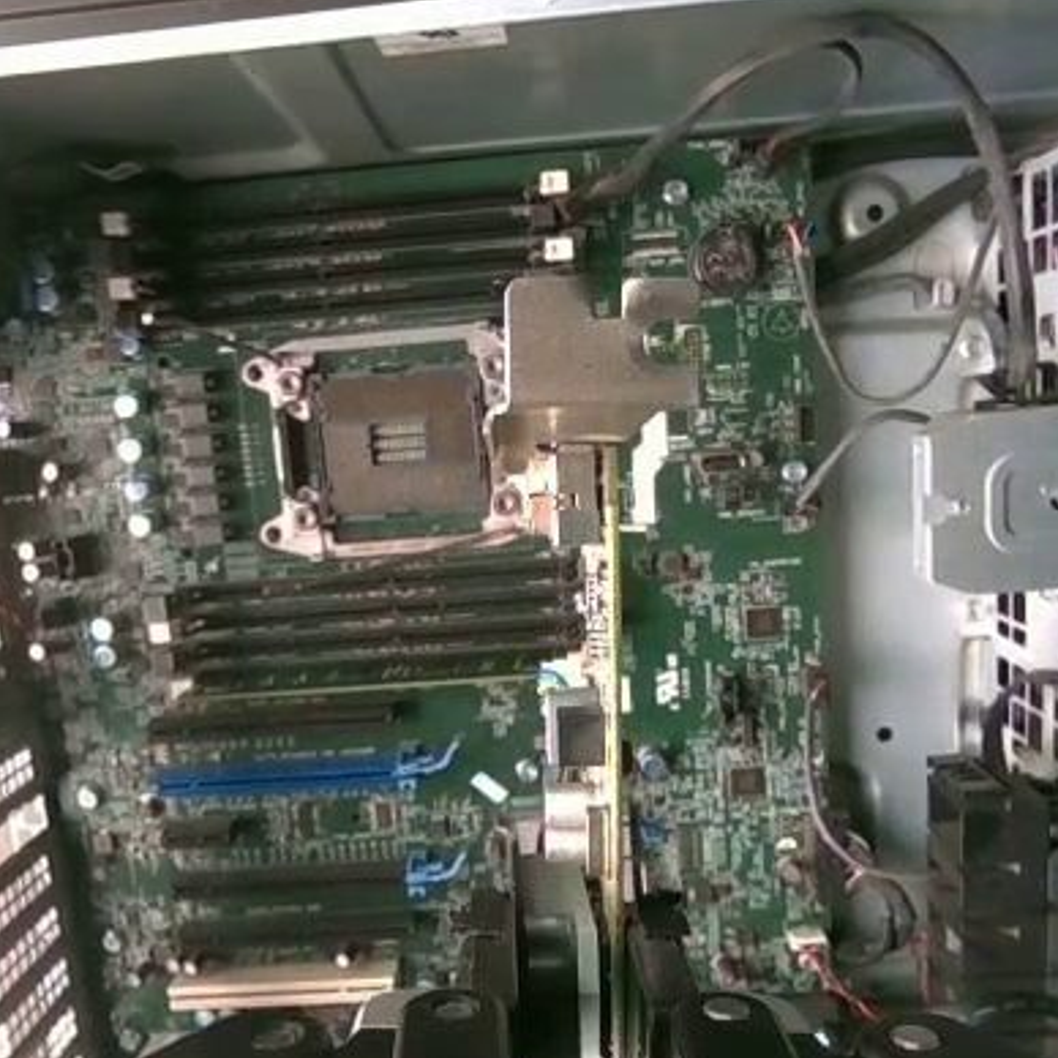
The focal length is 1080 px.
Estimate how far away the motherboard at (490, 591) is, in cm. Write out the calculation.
True size ≈ 28.0 cm
Edges: (26, 621), (818, 571)
Size in pixels = √((818 - 26)² + (621 - 571)²) = 794 px
Distance = focal length · true size / size in pixels = 1080 · 28.0 / 794 = 38.1 cm
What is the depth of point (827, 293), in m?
0.372
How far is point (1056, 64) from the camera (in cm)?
30.1
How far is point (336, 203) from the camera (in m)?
0.357
